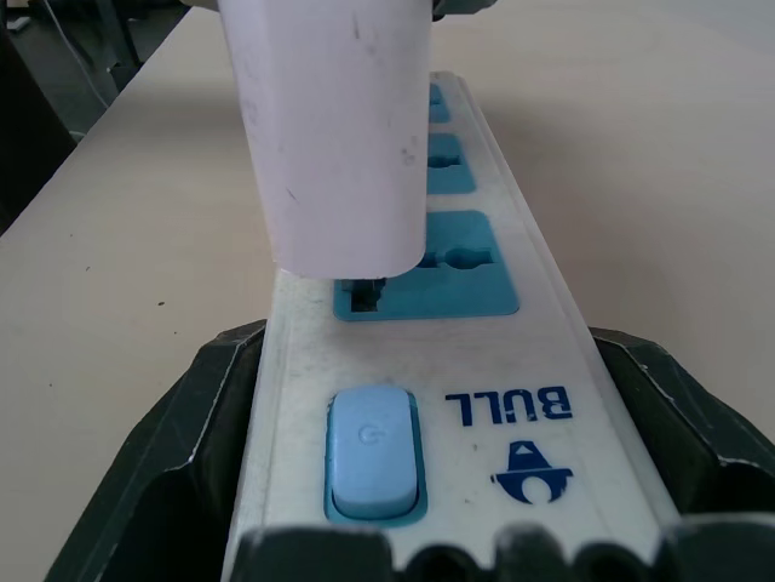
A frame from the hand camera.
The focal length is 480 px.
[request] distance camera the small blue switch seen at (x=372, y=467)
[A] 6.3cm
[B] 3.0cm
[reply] [A]
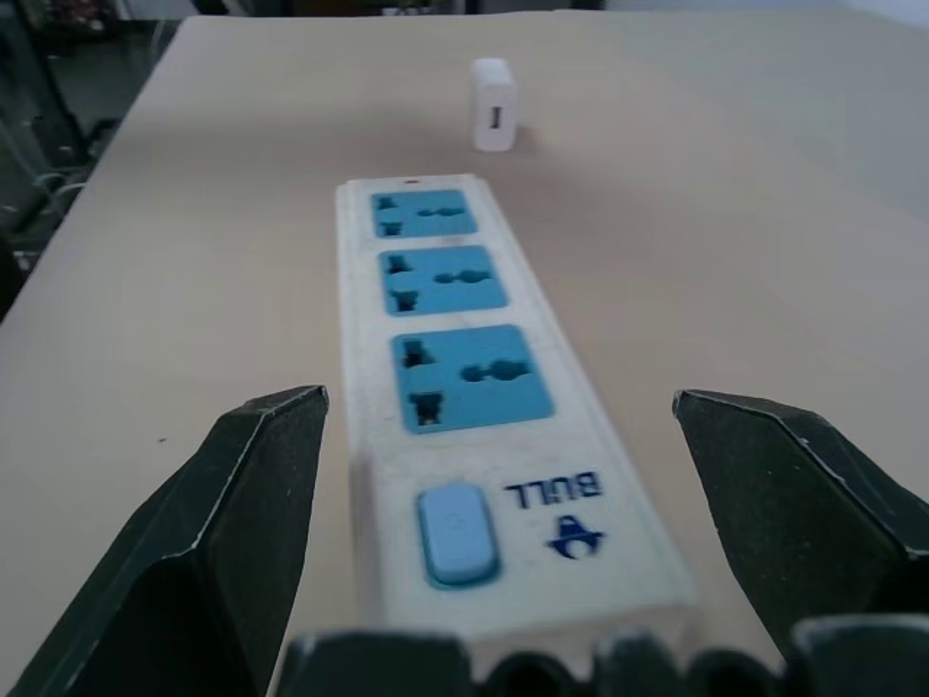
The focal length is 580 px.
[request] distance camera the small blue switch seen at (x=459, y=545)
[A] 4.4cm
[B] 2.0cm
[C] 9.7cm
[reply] [C]
